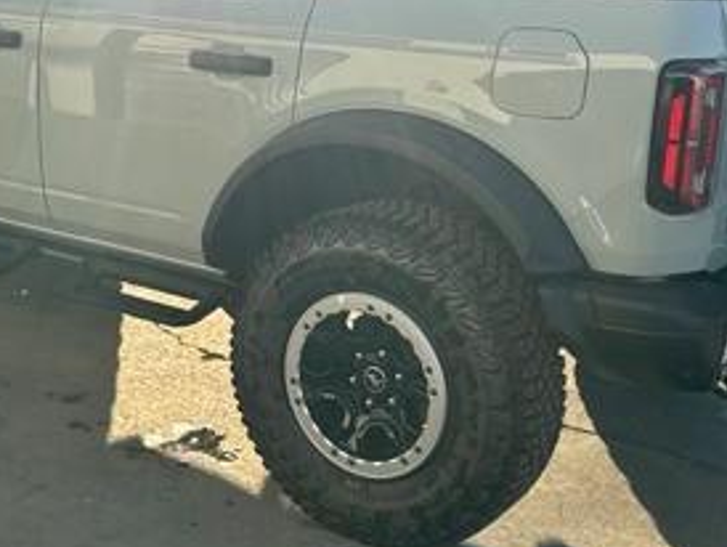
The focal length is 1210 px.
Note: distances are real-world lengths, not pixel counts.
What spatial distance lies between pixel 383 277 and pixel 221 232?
24.5 inches

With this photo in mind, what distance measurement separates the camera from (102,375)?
4.39 metres

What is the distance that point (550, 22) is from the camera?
2848 millimetres

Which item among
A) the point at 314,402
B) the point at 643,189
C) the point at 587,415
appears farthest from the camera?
the point at 587,415

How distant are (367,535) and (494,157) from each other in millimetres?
1075

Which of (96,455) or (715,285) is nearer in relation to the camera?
(715,285)

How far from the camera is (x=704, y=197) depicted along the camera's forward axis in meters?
2.85

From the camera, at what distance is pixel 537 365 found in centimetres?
304

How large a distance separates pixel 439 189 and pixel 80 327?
2207 mm

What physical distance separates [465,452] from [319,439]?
0.44 metres

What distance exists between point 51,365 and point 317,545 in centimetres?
158

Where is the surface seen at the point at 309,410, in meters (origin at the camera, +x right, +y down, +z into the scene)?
(-0.15, 0.37, 3.31)

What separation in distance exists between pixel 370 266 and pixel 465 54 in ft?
1.93

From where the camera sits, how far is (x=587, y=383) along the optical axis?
14.9 ft

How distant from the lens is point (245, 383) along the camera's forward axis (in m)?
3.38

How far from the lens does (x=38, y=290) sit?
5.23 meters

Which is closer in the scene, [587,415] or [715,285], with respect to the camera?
[715,285]

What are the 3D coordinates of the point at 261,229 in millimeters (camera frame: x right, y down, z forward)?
(-300, -129, 3516)

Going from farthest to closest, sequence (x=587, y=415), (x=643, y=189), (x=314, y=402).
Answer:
1. (x=587, y=415)
2. (x=314, y=402)
3. (x=643, y=189)

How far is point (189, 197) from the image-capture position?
3.54 meters

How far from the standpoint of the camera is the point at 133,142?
3.59 m

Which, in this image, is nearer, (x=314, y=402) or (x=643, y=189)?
(x=643, y=189)

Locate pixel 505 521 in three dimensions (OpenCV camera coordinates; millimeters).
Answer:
(402, 705, 3514)
